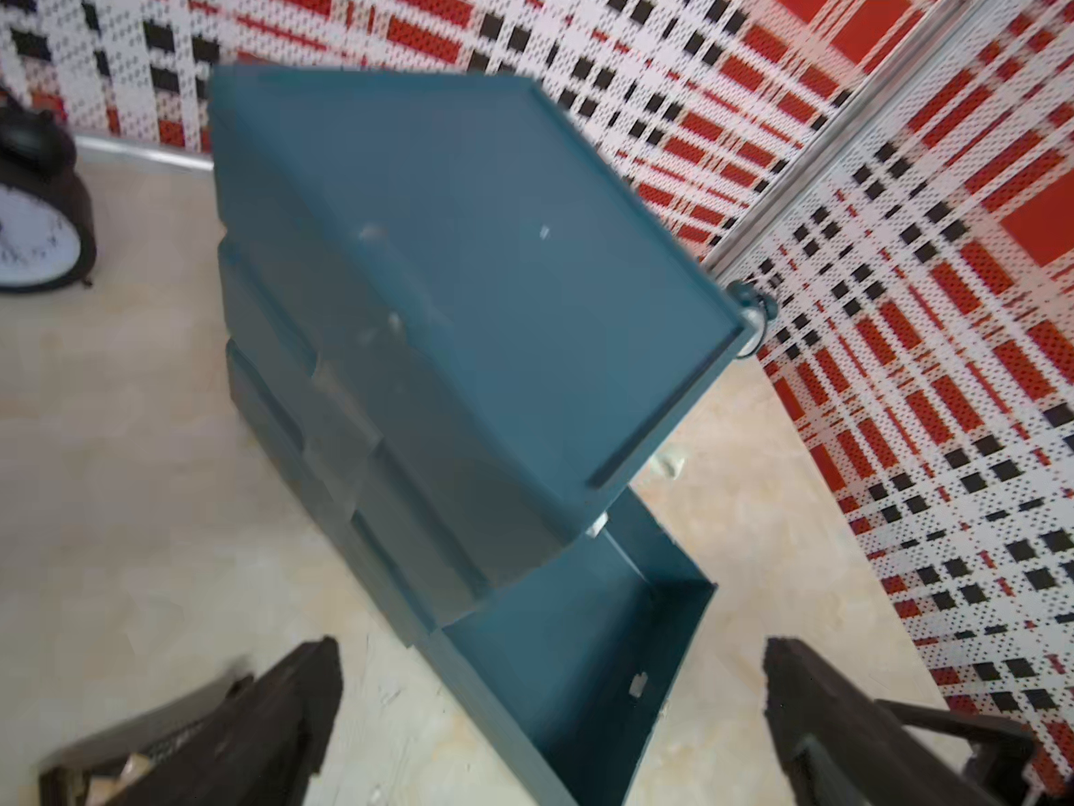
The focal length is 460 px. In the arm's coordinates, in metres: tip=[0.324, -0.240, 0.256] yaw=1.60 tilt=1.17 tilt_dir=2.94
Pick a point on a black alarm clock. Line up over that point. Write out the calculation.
Black alarm clock: pixel (16, 214)
Where the gripper would land: (351, 737)
Offset right in the image ≈ -0.253 m
Offset up in the image ≈ 0.229 m
Image right, in the arm's axes = (cos(yaw), sin(yaw)) = (cos(1.60), sin(1.60)) = (-0.029, 1.000)
Image up, in the arm's axes = (-sin(yaw), cos(yaw)) = (-1.000, -0.029)
Move = offset right × image right + offset up × image up = -0.253 × (-0.029, 1.000) + 0.229 × (-1.000, -0.029) = (-0.222, -0.260) m
Goal = tip + move = (0.324, -0.240) + (-0.222, -0.260) = (0.102, -0.500) m
Distance to move = √((-0.222)² + (-0.260)²) = 0.342 m
Lined up to begin with (within 0.02 m)? 0.342 ≥ 0.02, so no
